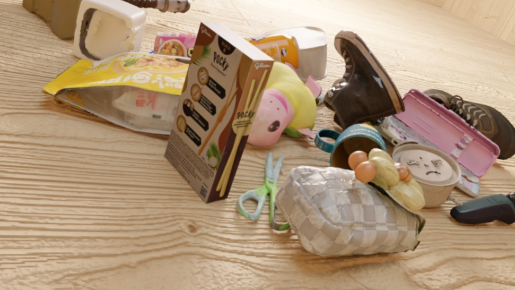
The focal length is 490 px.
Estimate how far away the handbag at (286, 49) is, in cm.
106.0
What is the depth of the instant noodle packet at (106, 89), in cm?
71.4
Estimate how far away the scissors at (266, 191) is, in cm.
64.1
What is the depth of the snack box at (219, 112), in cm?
57.6
